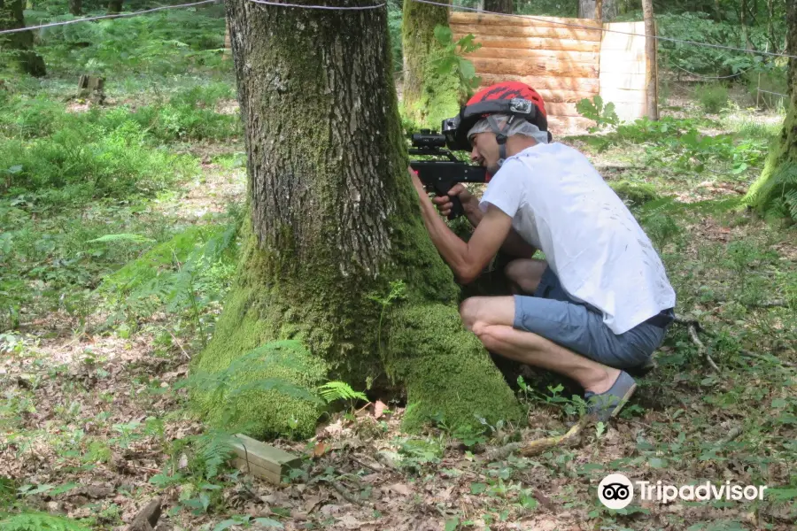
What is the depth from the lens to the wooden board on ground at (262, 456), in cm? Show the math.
Opposite edges: (233, 440), (298, 465)
True span across the line of sight ~ 30.9 cm
Span in pixels = sqrt((298 - 233)**2 + (465 - 440)**2) = 70 px
Focal length ~ 720 px
Depth = focal length * true span / span in pixels = 720 * 30.9 / 70 = 317.8 cm
